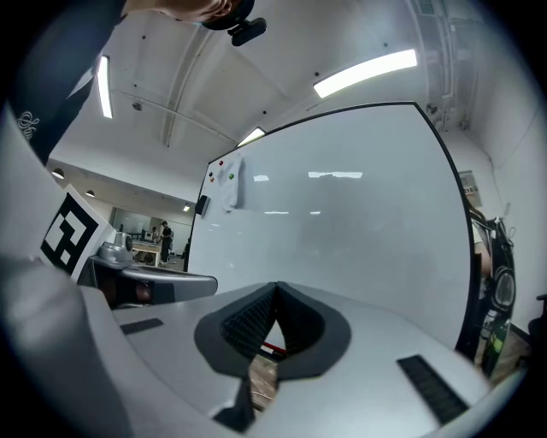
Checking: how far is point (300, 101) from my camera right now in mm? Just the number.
1616
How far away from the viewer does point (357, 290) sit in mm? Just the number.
265
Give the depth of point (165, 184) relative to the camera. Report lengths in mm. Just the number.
2524
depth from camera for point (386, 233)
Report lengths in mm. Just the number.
262
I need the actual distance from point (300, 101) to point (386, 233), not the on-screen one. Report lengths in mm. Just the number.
2338
